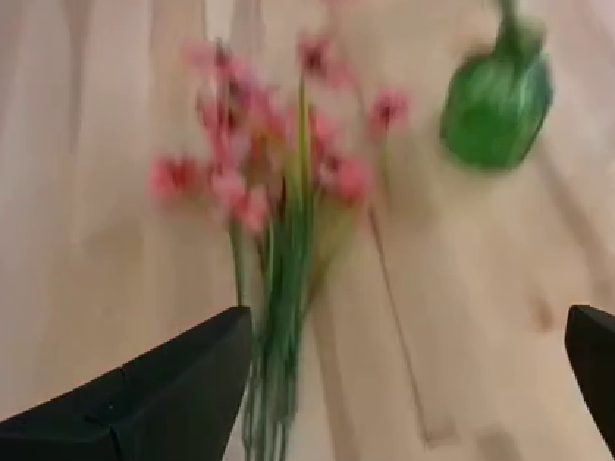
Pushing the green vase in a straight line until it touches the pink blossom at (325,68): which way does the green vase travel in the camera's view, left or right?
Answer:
left
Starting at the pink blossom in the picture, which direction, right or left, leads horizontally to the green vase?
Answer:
right
